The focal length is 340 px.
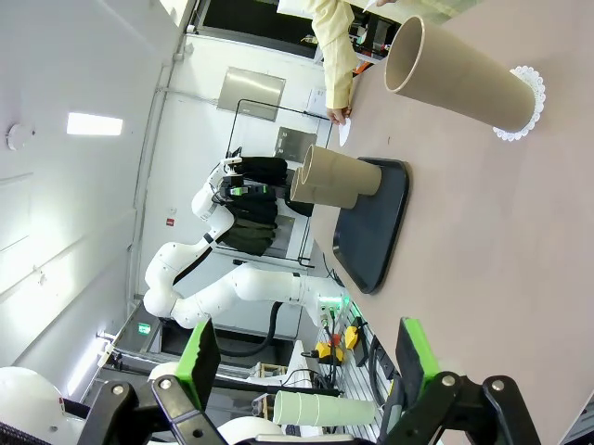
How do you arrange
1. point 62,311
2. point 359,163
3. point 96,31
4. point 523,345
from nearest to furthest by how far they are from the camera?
point 523,345 < point 359,163 < point 96,31 < point 62,311

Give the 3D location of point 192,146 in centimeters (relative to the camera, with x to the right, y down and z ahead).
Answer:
(-139.7, -114.4, 414.2)

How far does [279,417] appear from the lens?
2.418 ft

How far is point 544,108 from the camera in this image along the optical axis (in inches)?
10.76

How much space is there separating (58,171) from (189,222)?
2.28 meters

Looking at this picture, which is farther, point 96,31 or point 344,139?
point 96,31

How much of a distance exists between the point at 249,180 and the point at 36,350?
3.10 meters

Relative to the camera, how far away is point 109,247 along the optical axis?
11.227 feet

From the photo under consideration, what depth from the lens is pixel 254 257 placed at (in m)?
4.58

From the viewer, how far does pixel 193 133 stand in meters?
4.10

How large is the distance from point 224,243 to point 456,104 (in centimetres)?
420.1

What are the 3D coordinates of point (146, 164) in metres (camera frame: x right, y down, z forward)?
(-1.955, -0.881, 3.926)

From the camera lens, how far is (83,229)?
8.970 ft

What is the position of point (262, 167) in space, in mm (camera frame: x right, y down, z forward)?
(-466, -824, 4107)

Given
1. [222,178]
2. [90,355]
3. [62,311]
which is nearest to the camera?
[222,178]

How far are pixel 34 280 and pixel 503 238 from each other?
2.88 m

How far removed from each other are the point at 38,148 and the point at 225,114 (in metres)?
2.63

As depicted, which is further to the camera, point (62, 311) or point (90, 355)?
point (90, 355)

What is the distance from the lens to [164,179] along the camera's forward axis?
13.762 ft

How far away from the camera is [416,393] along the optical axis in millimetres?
101

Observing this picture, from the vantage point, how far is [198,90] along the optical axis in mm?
3986

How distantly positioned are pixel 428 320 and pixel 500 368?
15.6 centimetres
